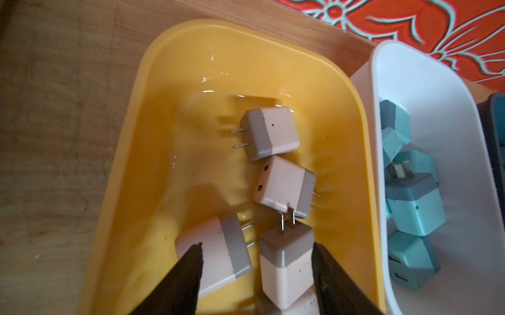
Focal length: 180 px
forward distance from the gripper tips along the tool axis to the yellow plastic tray at (181, 177) (metres):
0.062
forward distance from the gripper tips along the tool axis to the white bin at (400, 75) (metres):
0.173
planar fingertip move to the yellow plastic tray at (181, 177) (metres; count left and down as positive):
0.062, -0.003
gripper-frame vertical shift to the white bin at (400, 75) (metres; count down as positive):
-0.068
the white bin at (400, 75) left/right from fingers (metres; use signs: + is left):
-0.180
